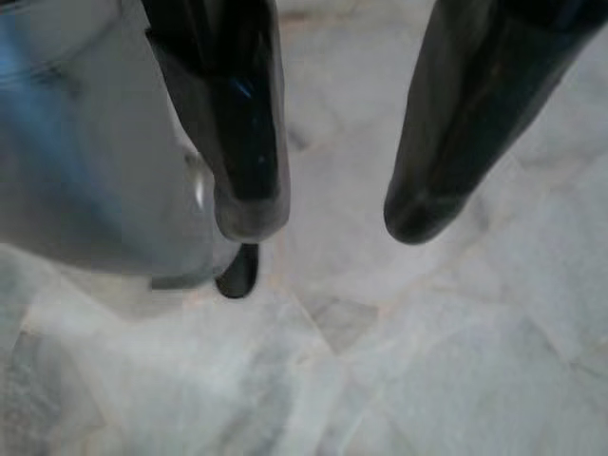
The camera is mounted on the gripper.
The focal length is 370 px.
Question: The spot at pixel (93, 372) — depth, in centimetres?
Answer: 56.8 cm

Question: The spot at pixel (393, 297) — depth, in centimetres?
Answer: 61.5 cm

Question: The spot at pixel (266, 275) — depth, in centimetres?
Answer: 60.5 cm

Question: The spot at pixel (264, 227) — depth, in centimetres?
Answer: 9.1 cm

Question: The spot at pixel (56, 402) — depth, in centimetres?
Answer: 55.9 cm

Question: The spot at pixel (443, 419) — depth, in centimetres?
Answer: 59.5 cm

